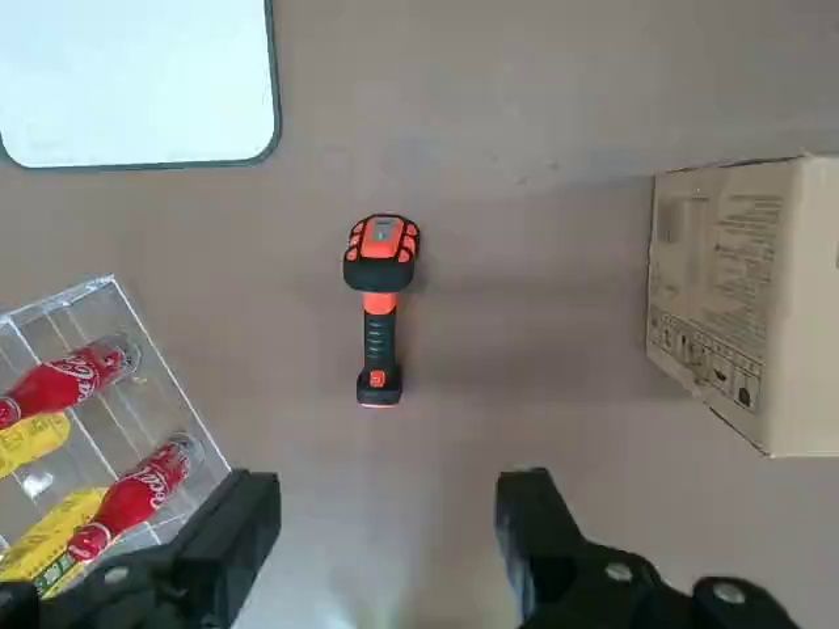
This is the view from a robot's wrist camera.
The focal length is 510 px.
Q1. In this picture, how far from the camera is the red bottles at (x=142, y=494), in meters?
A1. Around 0.510 meters

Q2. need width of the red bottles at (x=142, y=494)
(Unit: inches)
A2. Around 2.0 inches

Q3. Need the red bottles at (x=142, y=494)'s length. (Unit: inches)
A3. Around 6.9 inches

